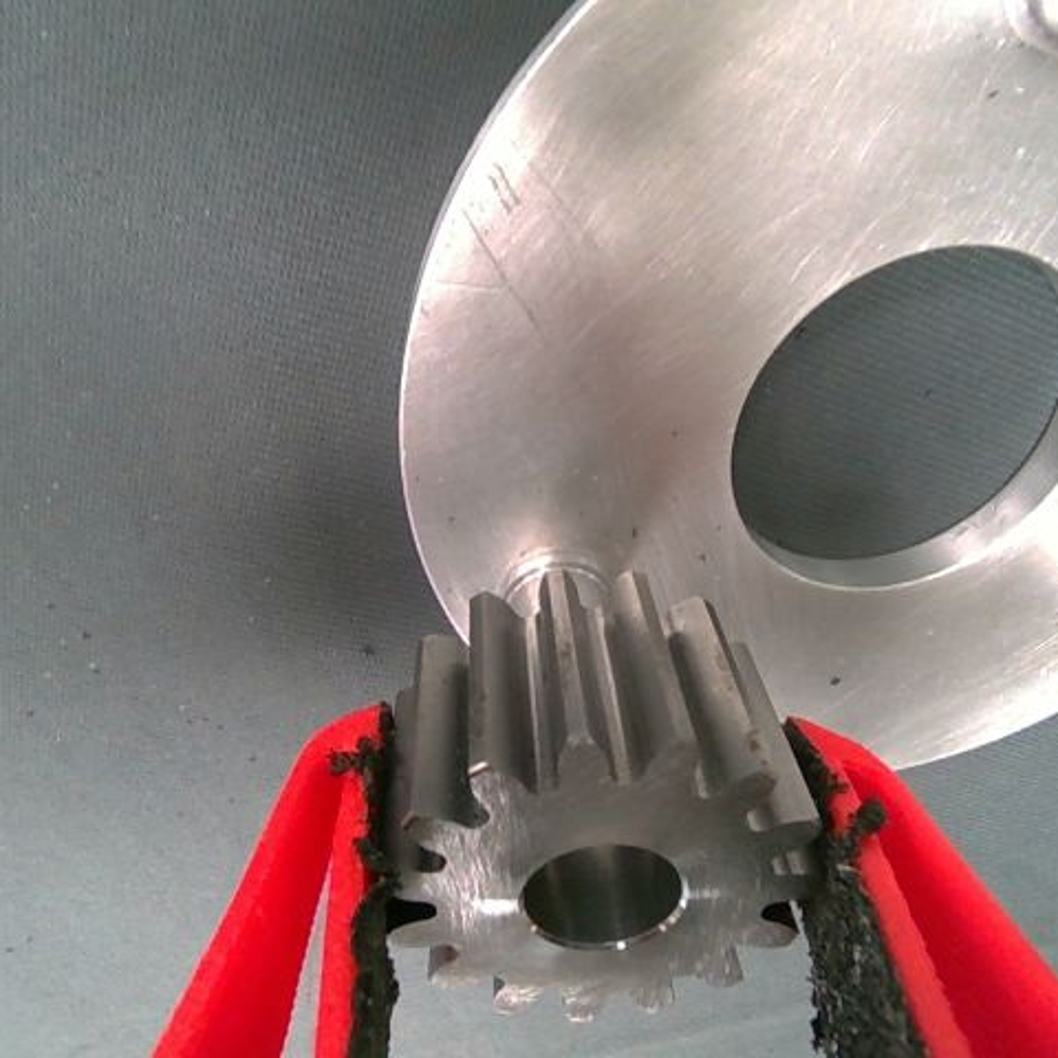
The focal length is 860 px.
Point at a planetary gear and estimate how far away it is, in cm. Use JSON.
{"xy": [591, 805], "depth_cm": 7.4}
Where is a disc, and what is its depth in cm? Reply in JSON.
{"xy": [668, 307], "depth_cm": 10.3}
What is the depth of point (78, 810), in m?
0.148
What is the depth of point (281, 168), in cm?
9.5
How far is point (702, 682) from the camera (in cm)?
8.2
